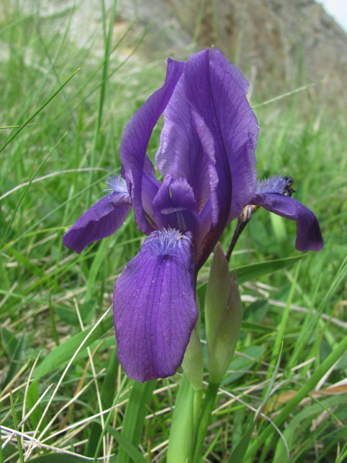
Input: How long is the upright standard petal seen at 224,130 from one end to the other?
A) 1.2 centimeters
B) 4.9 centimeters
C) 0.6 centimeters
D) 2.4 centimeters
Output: B
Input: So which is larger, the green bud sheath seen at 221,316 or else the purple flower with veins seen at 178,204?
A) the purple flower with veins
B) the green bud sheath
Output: A
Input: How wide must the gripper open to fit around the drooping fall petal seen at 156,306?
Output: 2.2 centimeters
